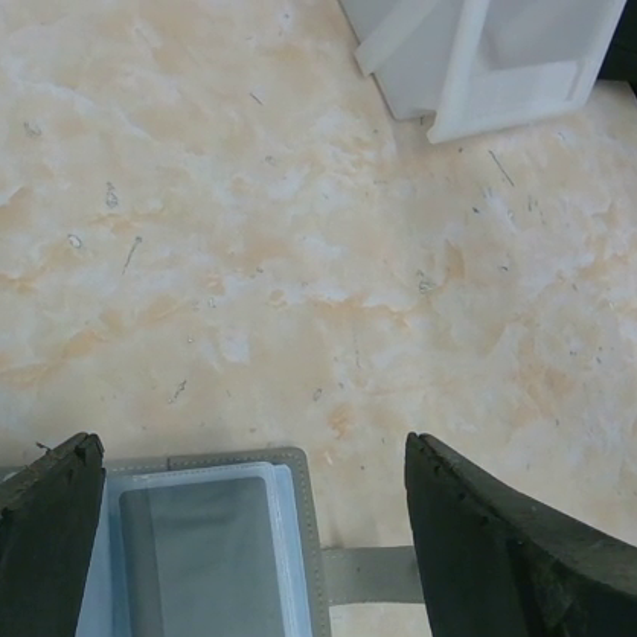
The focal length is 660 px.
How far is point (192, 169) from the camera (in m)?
0.28
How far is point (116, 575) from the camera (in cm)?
21.7
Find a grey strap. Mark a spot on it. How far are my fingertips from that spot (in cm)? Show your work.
Where the fingertips would meet: at (251, 451), depth ≈ 14.9 cm
Grey strap: at (372, 575), depth ≈ 25.0 cm
Forward = object depth - fingertip depth = 25.0 - 14.9 = 10.1 cm
Right of the fingertips ≈ 4.6 cm
Down from the fingertips ≈ 6.0 cm
Total distance = √(forward² + right² + down²) = √(10.1² + 4.6² + 6.0²) = 12.6 cm
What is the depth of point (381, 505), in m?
0.28
